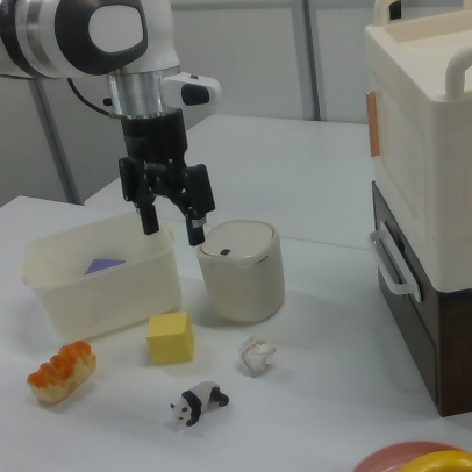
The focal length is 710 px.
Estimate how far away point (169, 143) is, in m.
0.845
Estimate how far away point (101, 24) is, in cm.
71.7
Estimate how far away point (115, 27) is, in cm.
73.0
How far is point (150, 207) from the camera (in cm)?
94.2
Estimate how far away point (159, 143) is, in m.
0.840
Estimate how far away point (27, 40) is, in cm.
73.0
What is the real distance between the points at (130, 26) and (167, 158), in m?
0.166
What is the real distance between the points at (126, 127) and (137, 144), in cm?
2.5
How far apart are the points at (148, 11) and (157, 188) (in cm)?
21.4
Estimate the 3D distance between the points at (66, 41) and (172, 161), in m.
0.194
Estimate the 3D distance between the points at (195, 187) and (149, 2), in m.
0.211
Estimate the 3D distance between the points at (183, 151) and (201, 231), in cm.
10.1
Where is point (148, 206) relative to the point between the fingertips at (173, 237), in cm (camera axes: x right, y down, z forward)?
-3.6, -4.3, 1.4
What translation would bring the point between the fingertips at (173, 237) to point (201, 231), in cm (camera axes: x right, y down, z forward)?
4.2, -0.5, -4.1
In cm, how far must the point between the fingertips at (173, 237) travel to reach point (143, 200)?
6.2
